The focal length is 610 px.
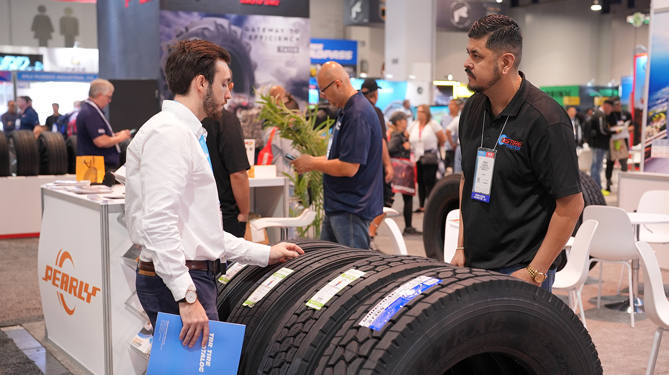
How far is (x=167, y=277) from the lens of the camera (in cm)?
166

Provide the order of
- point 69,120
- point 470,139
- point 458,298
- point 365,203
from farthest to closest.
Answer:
point 69,120 → point 365,203 → point 470,139 → point 458,298

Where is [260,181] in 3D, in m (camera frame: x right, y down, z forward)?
(-0.55, -0.04, 4.52)

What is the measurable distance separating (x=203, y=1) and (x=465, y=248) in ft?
21.7

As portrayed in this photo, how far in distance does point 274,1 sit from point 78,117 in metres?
3.52

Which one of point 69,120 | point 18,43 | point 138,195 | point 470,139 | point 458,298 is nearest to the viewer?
point 458,298

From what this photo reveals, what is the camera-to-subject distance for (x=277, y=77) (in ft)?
27.7

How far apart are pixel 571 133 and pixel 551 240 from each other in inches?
13.0

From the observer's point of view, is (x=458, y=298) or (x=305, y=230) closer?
(x=458, y=298)

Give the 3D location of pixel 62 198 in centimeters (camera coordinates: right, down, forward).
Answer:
(-153, 6, 343)

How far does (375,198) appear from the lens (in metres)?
3.73

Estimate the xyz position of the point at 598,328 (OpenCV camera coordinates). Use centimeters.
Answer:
(181, 97, 419)

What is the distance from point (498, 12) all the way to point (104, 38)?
12.5 metres

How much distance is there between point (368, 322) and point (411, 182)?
5846mm

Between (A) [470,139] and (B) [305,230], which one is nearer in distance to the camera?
(A) [470,139]

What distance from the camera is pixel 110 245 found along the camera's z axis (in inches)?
116

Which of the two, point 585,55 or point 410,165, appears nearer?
point 410,165

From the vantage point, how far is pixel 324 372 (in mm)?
1412

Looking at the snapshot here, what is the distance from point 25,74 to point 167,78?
15075 millimetres

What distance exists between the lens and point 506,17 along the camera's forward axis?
189cm

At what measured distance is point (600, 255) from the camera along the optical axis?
4.50m

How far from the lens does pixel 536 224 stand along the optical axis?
1933 mm

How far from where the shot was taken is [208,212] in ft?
5.85
